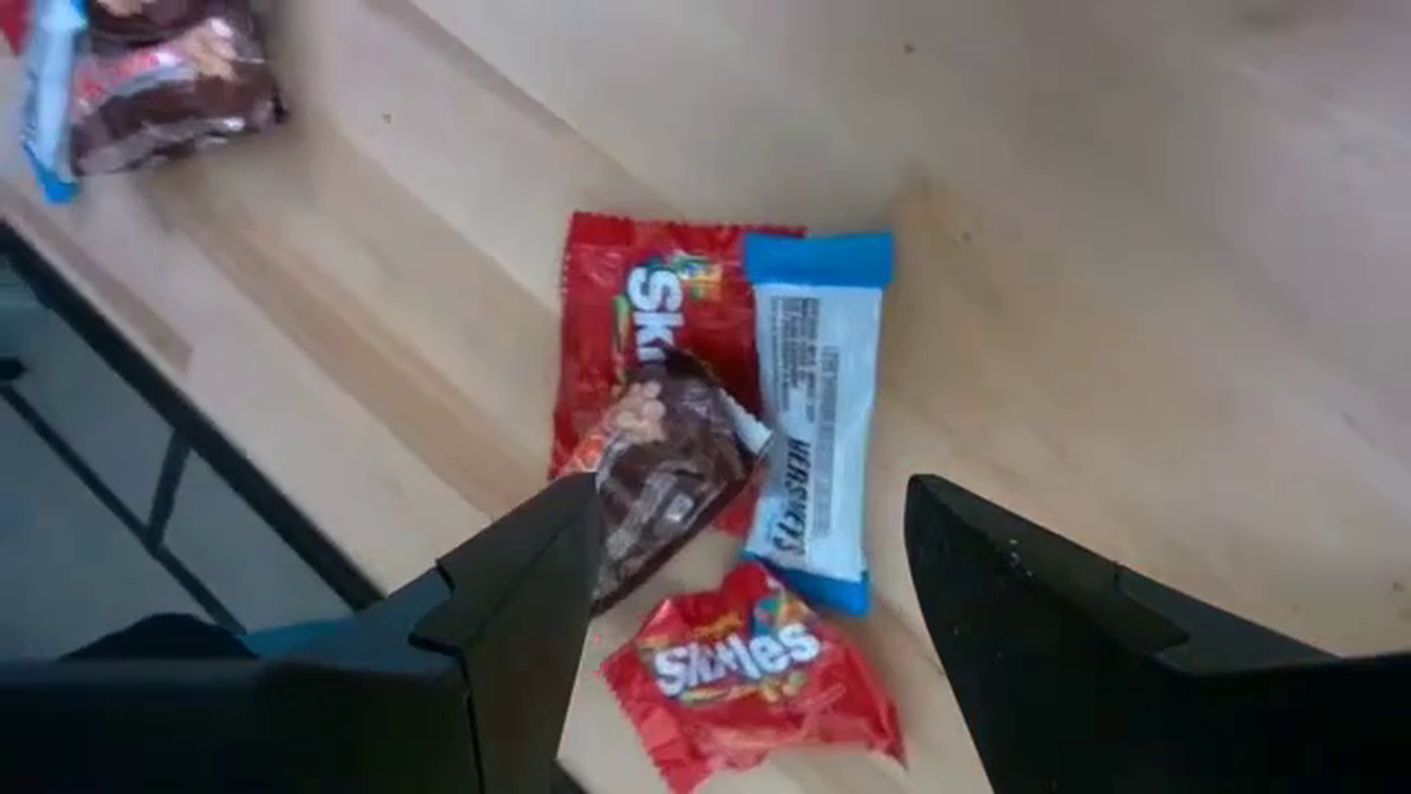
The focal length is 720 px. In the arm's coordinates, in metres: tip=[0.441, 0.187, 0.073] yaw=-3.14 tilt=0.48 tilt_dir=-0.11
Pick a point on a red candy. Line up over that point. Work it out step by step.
Red candy: pixel (741, 682)
Going straight down, the gripper lands at: (874, 399)
Gap right in the image: about -0.029 m
Gap up in the image: about -0.086 m
Image right, in the arm's axes = (cos(yaw), sin(yaw)) = (cos(-3.14), sin(-3.14)) = (-1.000, -0.002)
Image up, in the arm's axes = (-sin(yaw), cos(yaw)) = (0.002, -1.000)
Move = gap right * image right + gap up * image up = -0.029 * (-1.000, -0.002) + (-0.086) * (0.002, -1.000) = (0.029, 0.086) m
Target = tip + move = (0.441, 0.187) + (0.029, 0.086) = (0.470, 0.273) m
Distance to move = sqrt(0.029^2 + 0.086^2) = 0.091 m
Lined up to begin with (within 0.02 m)? 0.091 >= 0.02, so no
